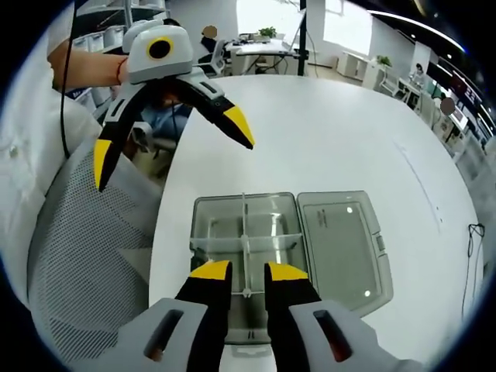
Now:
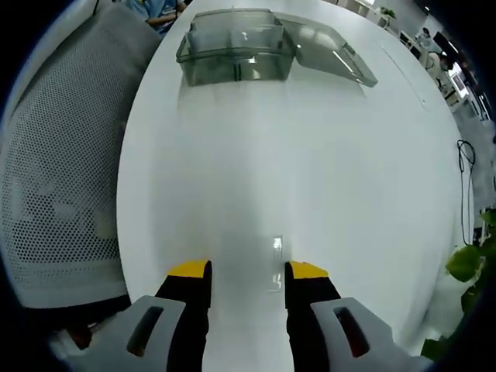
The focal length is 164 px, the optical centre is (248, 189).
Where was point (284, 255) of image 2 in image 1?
out of view
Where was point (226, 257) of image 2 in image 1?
out of view
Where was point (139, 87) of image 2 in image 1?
[150, 294]
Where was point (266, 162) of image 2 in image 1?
out of view
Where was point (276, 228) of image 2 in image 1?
out of view
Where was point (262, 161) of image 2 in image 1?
out of view
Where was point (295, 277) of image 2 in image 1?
on the gripper
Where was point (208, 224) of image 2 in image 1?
out of view
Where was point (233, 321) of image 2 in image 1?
out of view
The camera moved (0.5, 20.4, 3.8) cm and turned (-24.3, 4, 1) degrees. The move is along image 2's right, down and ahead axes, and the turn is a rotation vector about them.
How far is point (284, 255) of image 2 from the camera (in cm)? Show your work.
In image 1: out of view, so can't triangulate
Estimated depth ≈ 12.1 cm
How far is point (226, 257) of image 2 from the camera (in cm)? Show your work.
In image 1: out of view, so can't triangulate
Estimated depth ≈ 12.0 cm
